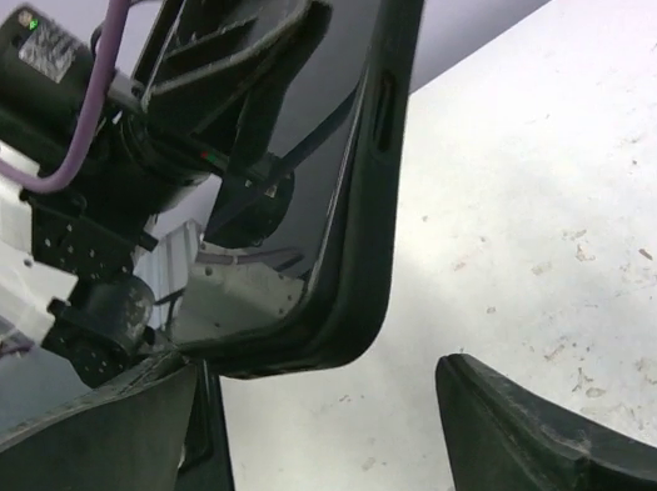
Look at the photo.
Measure the gap from the fingertips to the phone at (x=282, y=311).
39 mm away.
